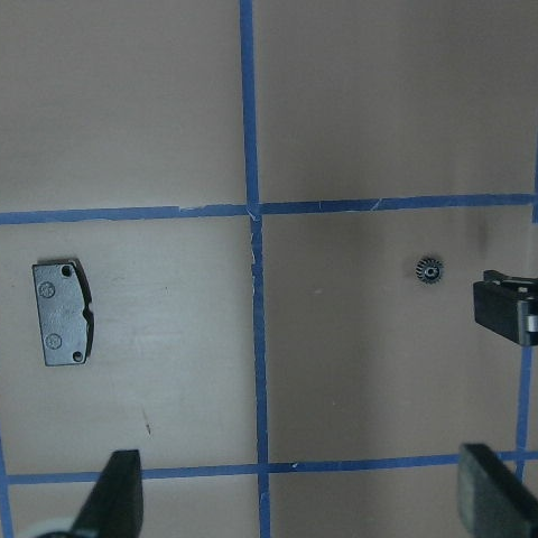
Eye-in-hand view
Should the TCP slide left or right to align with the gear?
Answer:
right
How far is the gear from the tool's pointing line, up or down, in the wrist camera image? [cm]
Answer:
2.6 centimetres up
